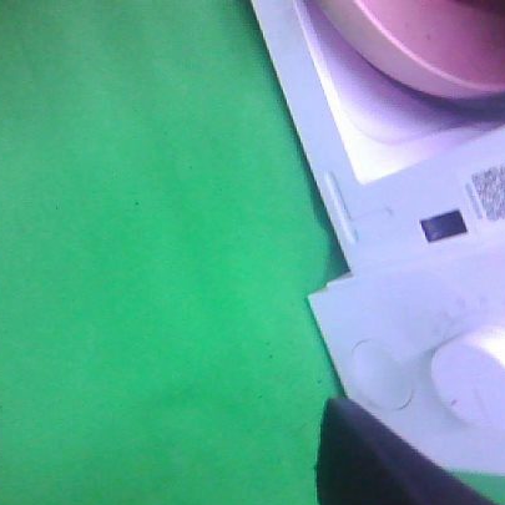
**Question:** What is the depth gap between the gripper fingertips and the white knob at [489, 374], along the approach direction only?
a: 3.8 inches
b: 2.5 inches
**Answer:** a

**Question:** Relative to my fingertips, how far to the side is the white knob at [489, 374]?
a: 4.8 inches to the left
b: 4.8 inches to the right
**Answer:** b

